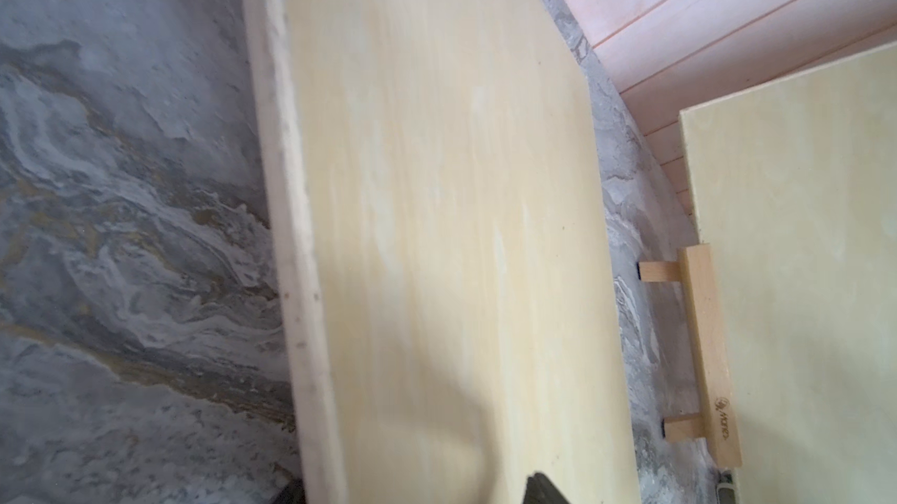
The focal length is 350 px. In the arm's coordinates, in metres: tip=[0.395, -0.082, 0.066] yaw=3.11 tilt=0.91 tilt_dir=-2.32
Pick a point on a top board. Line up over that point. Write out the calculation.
Top board: at (425, 118)
Going straight down, the gripper lands at: (419, 490)
Offset right in the picture ≈ -0.003 m
Offset up in the picture ≈ 0.099 m
Picture right, in the arm's axes = (cos(yaw), sin(yaw)) = (cos(3.11), sin(3.11)) = (-1.000, 0.032)
Picture up, in the arm's axes = (-sin(yaw), cos(yaw)) = (-0.032, -1.000)
Move = offset right * picture right + offset up * picture up = -0.003 * (-1.000, 0.032) + 0.099 * (-0.032, -1.000) = (0.000, -0.099) m
Goal = tip + move = (0.395, -0.082) + (0.000, -0.099) = (0.395, -0.181) m
Length of the move = sqrt(0.000^2 + (-0.099)^2) = 0.099 m
Already lined up (within 0.02 m)? 0.099 >= 0.02, so no
